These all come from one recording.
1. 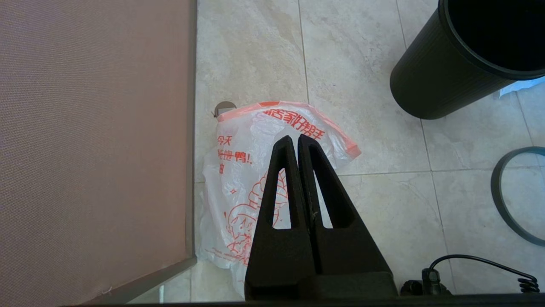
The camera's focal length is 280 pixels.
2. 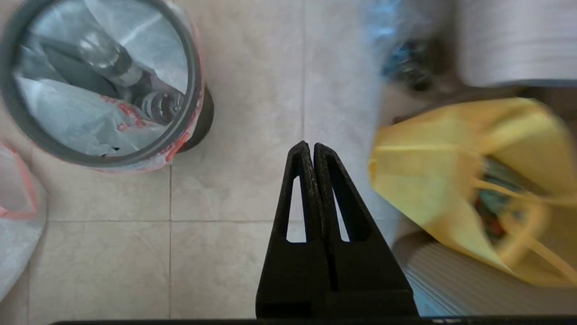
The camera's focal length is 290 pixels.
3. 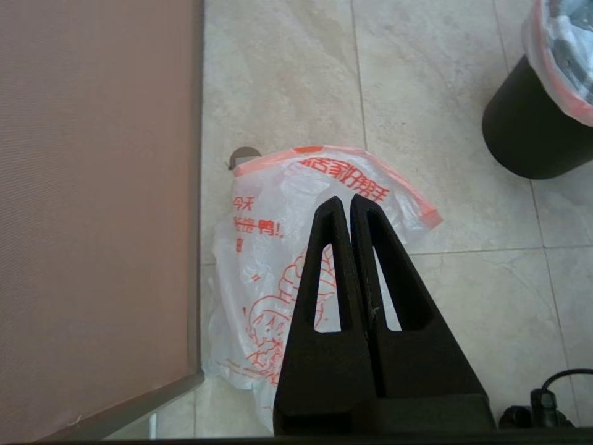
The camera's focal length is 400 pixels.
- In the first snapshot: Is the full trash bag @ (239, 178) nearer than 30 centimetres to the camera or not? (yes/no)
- no
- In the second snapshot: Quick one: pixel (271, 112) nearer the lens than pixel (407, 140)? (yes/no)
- no
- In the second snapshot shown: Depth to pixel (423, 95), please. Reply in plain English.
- From where the picture was taken, pixel (423, 95) is about 67.2 centimetres away.
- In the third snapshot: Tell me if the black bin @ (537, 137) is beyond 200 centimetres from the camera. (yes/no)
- no
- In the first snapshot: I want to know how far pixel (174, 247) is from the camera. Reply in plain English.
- The camera sees pixel (174, 247) at a depth of 51.2 centimetres.
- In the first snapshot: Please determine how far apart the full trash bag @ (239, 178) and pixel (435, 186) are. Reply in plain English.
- The real-world distance between the full trash bag @ (239, 178) and pixel (435, 186) is approximately 52.9 centimetres.
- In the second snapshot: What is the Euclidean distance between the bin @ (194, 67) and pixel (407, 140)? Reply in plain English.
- Measured in 3D, the distance from the bin @ (194, 67) to pixel (407, 140) is 38.5 centimetres.
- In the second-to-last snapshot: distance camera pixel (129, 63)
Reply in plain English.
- By my estimate, pixel (129, 63) is 42.7 centimetres from the camera.
